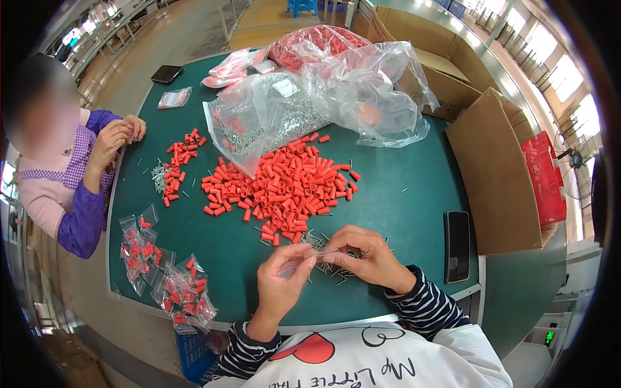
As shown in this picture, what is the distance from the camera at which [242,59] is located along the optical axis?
43.2cm

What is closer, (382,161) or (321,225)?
(321,225)

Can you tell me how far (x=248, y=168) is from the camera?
35.2cm

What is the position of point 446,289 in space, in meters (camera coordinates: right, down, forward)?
(0.308, 0.200, 0.315)

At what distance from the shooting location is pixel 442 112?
410 mm

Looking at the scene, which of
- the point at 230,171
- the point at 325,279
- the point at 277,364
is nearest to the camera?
the point at 277,364

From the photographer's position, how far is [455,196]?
0.381 meters

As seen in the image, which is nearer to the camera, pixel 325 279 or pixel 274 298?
pixel 274 298

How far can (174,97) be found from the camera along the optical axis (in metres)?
0.441

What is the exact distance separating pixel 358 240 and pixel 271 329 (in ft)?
0.631

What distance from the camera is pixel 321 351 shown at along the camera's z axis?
0.220 m

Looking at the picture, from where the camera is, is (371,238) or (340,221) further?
(340,221)

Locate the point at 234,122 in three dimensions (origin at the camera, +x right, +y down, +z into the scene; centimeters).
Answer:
(-16.0, -17.1, 40.9)

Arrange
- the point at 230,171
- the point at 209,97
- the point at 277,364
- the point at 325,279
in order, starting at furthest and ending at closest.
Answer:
the point at 209,97 → the point at 230,171 → the point at 325,279 → the point at 277,364

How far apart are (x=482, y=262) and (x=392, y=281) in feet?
1.118

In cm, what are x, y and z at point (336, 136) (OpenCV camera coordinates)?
(6.7, -13.2, 41.3)

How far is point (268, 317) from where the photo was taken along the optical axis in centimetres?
25.0

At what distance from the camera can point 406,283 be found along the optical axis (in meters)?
0.248

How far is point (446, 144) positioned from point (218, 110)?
1.828ft

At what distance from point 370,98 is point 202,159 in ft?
1.207

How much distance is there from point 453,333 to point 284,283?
29.3 centimetres

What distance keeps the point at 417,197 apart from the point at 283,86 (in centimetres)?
37.0

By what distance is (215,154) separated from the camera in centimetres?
39.8
